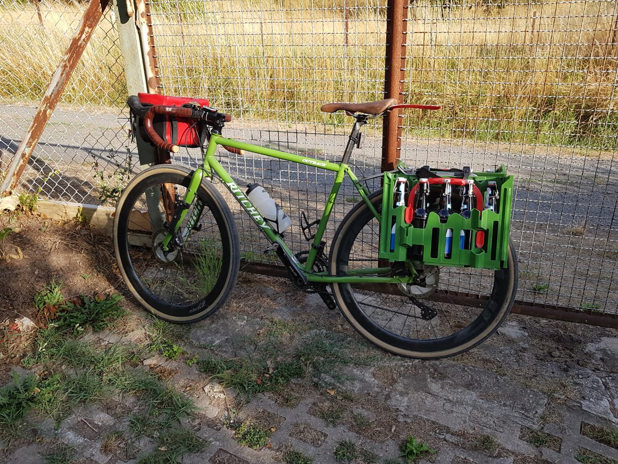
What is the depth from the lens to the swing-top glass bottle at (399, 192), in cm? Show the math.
Opposite edges: (401, 177), (398, 206)
Actual size across the line of sight ≈ 15.0 cm
Apparent size = √((401 − 398)² + (206 − 177)²) = 29 px
Focal length ≈ 500 px
Distance from the camera = focal length × actual size / apparent size = 500 × 15.0 / 29 = 258.6 cm
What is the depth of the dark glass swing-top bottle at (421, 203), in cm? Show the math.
Opposite edges: (426, 178), (417, 227)
Actual size across the line of sight ≈ 25.2 cm
Apparent size = √((426 − 417)² + (227 − 178)²) = 50 px
Distance from the camera = focal length × actual size / apparent size = 500 × 25.2 / 50 = 252.0 cm
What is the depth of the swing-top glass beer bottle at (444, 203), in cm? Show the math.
Opposite edges: (450, 179), (443, 222)
Actual size across the line of sight ≈ 22.1 cm
Apparent size = √((450 − 443)² + (222 − 179)²) = 44 px
Distance from the camera = focal length × actual size / apparent size = 500 × 22.1 / 44 = 251.1 cm
